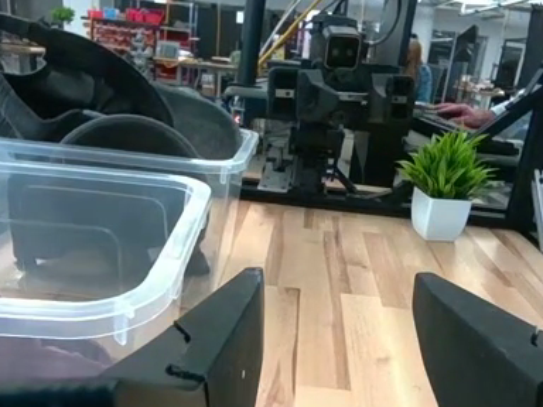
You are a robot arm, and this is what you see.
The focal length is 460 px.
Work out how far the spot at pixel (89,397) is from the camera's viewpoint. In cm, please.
Around 3.6 centimetres.

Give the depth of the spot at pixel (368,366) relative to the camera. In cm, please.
Estimated at 36.2 centimetres.

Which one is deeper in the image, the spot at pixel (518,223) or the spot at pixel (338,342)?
It's the spot at pixel (518,223).

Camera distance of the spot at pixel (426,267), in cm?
Looks like 56.2 centimetres.

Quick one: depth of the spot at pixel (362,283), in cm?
Estimated at 50.5 centimetres.

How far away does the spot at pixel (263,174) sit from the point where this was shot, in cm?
Maybe 79.1 centimetres.

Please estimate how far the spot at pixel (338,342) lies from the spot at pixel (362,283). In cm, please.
approx 12.7 centimetres

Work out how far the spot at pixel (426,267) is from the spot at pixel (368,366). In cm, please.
~23.7 centimetres

